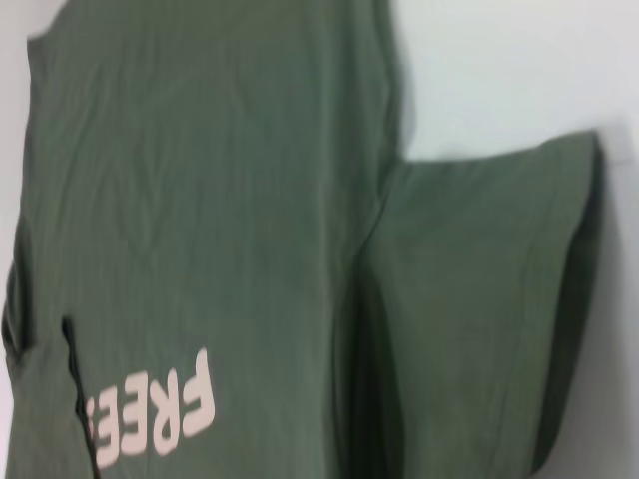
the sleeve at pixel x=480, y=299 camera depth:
0.247 m
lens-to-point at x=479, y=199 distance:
0.257 m
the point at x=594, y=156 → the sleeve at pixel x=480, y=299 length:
0.070 m
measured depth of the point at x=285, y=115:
0.367 m
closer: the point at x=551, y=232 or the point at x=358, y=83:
the point at x=551, y=232
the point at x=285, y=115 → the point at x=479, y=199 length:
0.154 m
